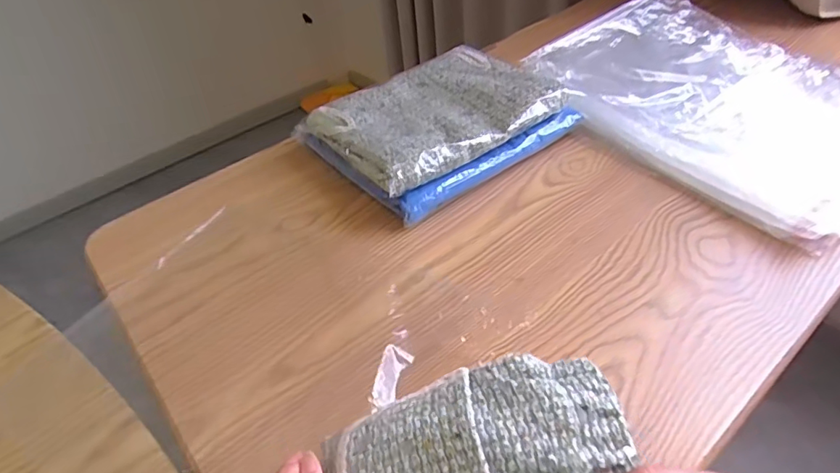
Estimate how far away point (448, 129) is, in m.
0.611
